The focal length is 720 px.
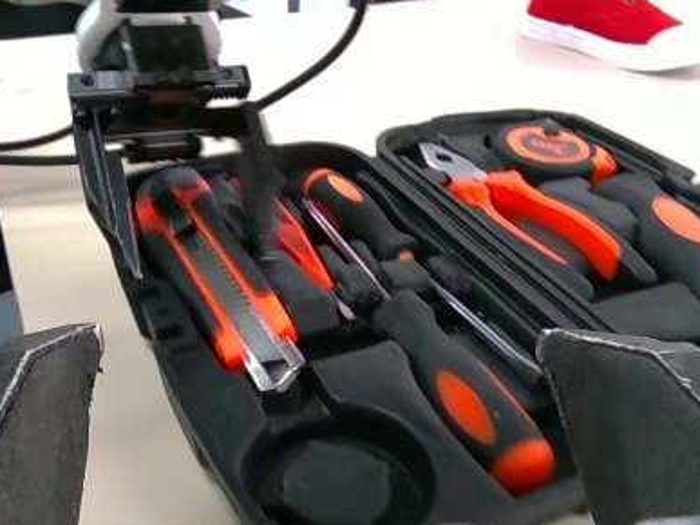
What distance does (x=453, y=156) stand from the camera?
0.402 m

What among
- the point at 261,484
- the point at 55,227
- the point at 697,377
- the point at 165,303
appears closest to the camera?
the point at 697,377

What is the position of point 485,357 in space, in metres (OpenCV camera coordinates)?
(0.050, 0.036, 0.268)

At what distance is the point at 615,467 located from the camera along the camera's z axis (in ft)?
0.276

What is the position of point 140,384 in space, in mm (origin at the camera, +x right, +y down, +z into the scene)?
(-81, 47, 266)

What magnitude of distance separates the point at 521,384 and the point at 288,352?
3.31 inches

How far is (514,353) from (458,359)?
2.2 cm

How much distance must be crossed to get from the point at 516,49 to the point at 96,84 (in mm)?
529

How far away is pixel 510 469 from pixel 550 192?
0.619 feet

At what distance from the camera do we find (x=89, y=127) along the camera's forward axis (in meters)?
0.287

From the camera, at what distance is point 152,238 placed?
29.1 cm

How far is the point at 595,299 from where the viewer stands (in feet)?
1.047

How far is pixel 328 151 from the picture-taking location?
15.37 inches

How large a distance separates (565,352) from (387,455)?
136mm

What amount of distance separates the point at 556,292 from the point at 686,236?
9.2 cm

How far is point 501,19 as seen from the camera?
81.5 centimetres

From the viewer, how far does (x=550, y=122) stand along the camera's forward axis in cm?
44.9

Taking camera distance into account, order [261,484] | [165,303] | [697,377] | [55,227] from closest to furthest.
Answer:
[697,377]
[261,484]
[165,303]
[55,227]

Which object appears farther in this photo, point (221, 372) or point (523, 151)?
point (523, 151)

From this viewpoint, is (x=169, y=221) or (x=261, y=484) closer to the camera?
(x=261, y=484)

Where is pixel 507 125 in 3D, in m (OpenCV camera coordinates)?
(0.092, -0.080, 0.439)

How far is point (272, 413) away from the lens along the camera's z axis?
0.237 metres

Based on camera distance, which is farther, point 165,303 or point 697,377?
point 165,303
